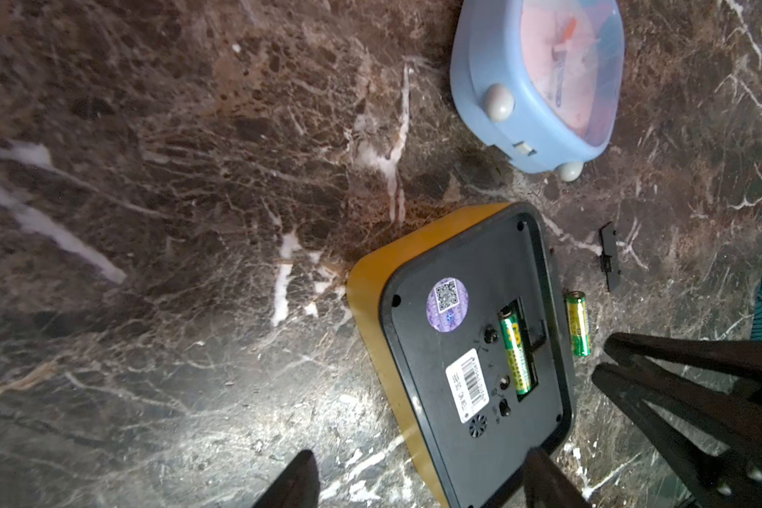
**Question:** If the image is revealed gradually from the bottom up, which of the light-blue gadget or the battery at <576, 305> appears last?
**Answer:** the light-blue gadget

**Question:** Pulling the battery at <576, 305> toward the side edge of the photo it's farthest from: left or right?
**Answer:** left

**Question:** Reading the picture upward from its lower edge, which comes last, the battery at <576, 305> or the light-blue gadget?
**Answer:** the light-blue gadget

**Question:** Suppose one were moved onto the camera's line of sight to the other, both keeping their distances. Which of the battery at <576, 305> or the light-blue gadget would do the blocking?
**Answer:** the light-blue gadget

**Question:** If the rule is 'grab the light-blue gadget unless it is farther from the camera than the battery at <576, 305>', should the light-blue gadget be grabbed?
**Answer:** yes

